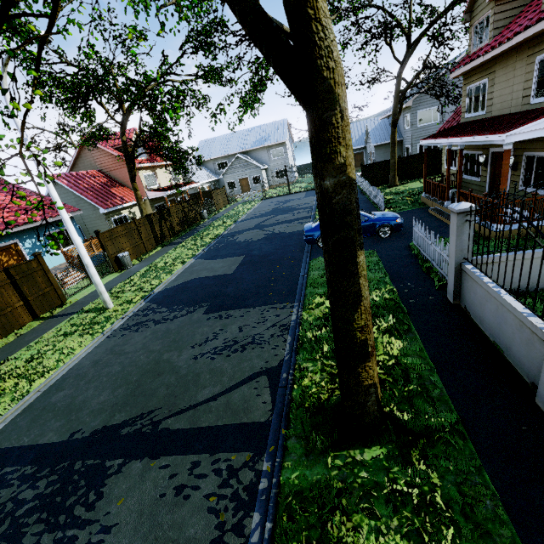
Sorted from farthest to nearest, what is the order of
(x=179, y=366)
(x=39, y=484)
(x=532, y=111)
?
1. (x=532, y=111)
2. (x=179, y=366)
3. (x=39, y=484)

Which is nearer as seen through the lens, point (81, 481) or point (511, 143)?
point (81, 481)

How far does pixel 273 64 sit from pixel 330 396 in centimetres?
527

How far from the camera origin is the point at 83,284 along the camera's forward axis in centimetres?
1538

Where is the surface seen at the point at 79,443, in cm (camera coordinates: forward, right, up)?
(550, -389, -346)

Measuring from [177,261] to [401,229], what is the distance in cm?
1215

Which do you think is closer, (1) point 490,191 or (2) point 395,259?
(2) point 395,259

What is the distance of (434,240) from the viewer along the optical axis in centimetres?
844

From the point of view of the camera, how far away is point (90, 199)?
70.9 feet

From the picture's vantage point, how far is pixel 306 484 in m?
3.97

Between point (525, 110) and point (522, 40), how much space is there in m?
2.22

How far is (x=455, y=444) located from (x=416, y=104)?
3135 centimetres

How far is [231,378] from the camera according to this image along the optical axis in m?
6.30

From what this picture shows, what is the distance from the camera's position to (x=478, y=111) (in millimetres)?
13070

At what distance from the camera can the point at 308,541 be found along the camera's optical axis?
338cm

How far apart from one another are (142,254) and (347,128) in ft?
61.2

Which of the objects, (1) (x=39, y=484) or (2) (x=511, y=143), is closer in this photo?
(1) (x=39, y=484)

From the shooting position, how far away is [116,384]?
22.8 ft

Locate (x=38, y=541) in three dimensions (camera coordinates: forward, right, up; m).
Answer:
(4.02, -3.44, -3.97)

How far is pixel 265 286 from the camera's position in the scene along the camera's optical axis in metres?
10.6

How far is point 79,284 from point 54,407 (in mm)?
10823

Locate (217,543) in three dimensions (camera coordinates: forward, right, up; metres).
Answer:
(3.57, -0.72, -3.56)

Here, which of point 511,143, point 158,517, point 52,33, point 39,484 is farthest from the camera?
point 511,143
